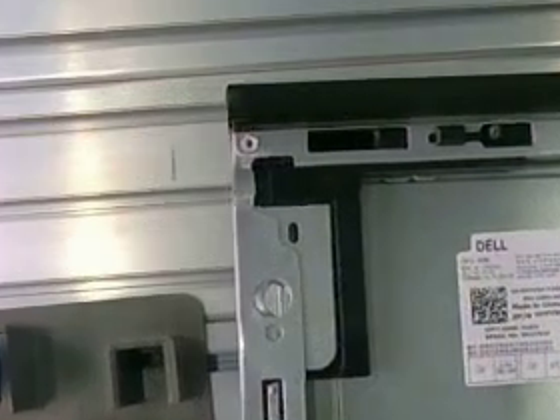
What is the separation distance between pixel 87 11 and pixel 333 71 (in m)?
0.124

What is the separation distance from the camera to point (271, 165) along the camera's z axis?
0.215 meters

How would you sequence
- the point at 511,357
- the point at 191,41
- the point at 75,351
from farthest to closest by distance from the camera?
the point at 191,41, the point at 75,351, the point at 511,357

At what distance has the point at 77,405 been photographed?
14.25 inches

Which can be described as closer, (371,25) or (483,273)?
(483,273)

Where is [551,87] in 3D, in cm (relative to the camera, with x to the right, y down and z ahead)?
(7.3, -3.3, 21.8)

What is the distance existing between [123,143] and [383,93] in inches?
7.96

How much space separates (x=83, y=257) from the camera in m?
0.381

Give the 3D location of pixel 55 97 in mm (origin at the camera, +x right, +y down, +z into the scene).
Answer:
(-109, -54, 394)

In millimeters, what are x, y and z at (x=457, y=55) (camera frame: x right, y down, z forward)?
(87, -75, 402)

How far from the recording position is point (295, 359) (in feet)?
0.669

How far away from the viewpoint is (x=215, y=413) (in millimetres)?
369

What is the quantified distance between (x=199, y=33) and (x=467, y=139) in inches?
8.46

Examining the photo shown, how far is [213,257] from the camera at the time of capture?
38.2 cm

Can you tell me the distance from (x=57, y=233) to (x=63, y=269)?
18mm

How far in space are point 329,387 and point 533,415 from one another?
0.058 m

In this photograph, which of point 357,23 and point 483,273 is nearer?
point 483,273

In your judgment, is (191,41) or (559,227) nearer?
(559,227)

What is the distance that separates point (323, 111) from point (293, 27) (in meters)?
0.196

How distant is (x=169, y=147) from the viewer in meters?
0.391

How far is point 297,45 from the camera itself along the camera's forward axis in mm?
401

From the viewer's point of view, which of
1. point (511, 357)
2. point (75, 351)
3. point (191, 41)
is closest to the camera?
point (511, 357)

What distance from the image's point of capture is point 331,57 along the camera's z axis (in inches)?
15.77
